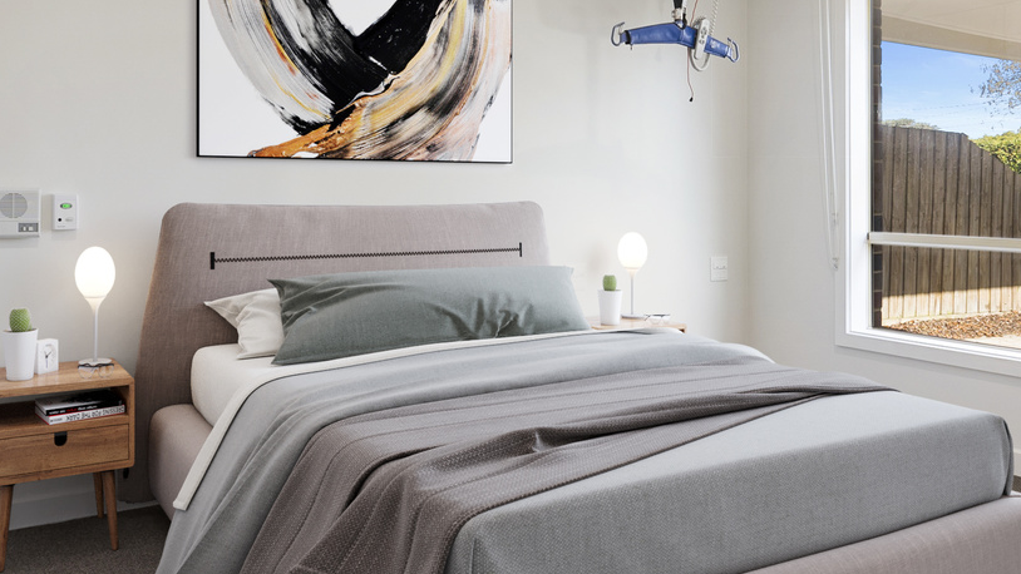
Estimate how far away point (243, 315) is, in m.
3.135
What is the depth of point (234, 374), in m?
2.916
